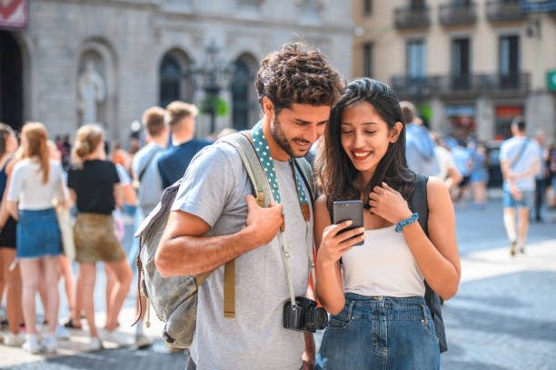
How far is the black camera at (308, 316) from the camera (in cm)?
235.9
